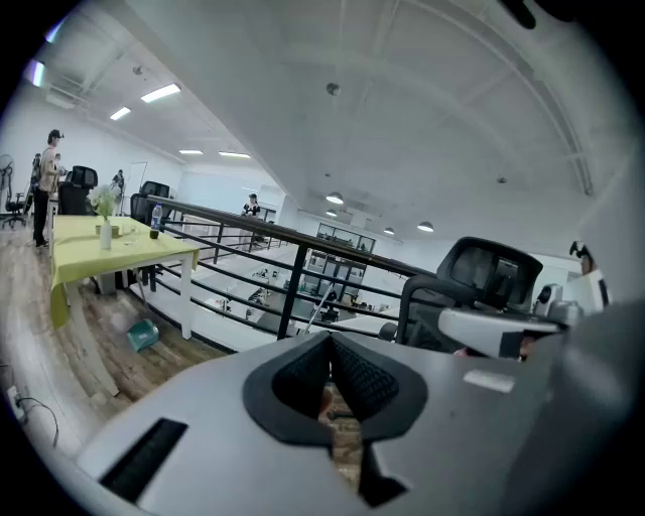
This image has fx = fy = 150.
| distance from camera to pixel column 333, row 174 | 431.3 centimeters |
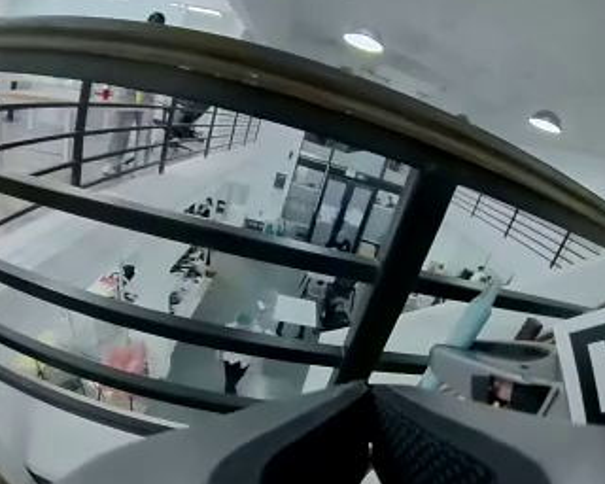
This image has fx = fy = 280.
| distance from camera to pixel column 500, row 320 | 227.4 centimeters |
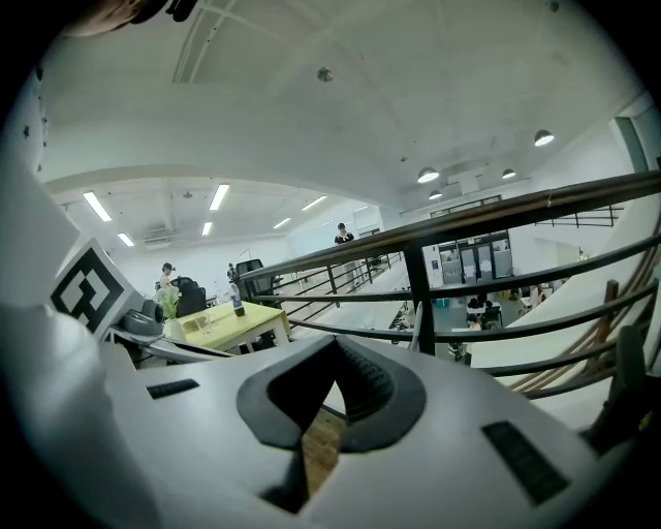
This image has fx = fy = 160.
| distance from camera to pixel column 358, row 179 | 325.8 centimeters |
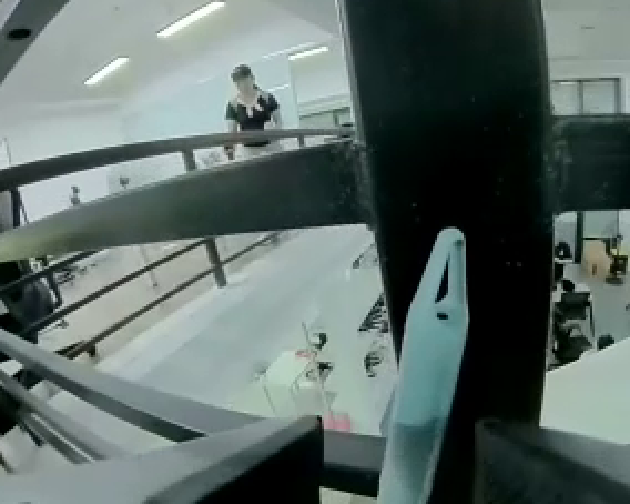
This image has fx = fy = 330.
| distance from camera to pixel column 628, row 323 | 343.5 centimeters |
